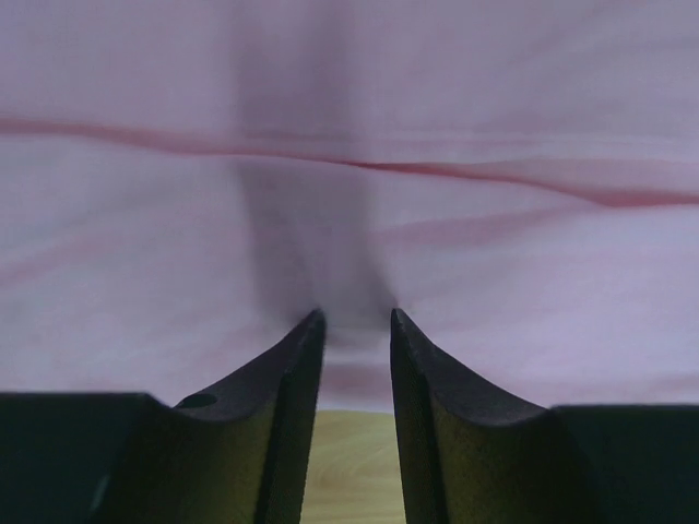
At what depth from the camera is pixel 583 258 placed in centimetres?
15.2

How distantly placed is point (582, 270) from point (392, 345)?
7.6 cm

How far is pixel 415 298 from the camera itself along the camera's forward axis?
0.15m

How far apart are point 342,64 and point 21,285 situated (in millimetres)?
120

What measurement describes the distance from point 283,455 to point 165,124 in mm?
90

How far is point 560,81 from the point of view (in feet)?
0.39

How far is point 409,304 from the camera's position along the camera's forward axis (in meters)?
0.15

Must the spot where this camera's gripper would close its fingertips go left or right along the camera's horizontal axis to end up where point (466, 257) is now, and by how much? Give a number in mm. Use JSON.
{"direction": "right", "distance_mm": 39}

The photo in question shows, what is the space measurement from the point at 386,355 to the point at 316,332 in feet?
0.14

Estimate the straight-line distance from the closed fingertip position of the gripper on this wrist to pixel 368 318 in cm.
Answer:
0.7

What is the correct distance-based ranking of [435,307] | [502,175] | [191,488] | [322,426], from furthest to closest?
[322,426], [435,307], [502,175], [191,488]

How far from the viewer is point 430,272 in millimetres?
147

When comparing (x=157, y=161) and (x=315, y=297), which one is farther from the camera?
(x=315, y=297)

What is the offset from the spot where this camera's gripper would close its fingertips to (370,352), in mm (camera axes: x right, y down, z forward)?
(6, 13, 13)

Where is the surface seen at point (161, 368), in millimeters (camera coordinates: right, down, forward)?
(-72, 38, 156)

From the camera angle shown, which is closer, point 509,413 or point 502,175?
point 509,413

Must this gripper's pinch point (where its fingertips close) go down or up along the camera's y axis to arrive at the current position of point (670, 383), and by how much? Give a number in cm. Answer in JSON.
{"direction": "down", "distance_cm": 3.4}

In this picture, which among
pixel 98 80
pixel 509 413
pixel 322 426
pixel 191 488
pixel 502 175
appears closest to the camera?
pixel 191 488

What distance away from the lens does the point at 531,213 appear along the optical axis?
5.48 inches

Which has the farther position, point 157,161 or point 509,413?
point 157,161

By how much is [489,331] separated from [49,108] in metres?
0.16

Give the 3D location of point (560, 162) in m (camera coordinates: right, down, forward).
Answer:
(0.063, -0.032, 0.130)

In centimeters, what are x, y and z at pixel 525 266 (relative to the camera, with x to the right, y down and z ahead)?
(6.0, 0.1, 15.0)

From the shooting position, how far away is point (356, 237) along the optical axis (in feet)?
0.45

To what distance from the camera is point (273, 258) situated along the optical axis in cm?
13.8

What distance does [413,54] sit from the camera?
0.11 meters

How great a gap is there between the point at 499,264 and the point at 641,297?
65 mm
